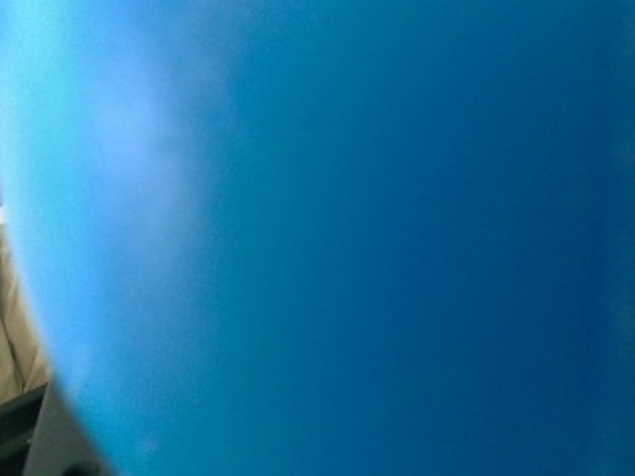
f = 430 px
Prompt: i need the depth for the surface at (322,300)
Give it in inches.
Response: Approximately 1.9 inches.

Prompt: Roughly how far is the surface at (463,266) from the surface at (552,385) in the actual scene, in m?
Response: About 0.015 meters, straight-line.

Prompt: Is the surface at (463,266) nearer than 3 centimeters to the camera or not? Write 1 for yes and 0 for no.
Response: 0

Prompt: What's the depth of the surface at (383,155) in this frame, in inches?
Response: I'd say 1.8 inches.

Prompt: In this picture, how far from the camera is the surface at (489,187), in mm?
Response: I'd say 45 millimeters.

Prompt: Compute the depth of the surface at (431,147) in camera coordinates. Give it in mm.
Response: About 46 millimeters.

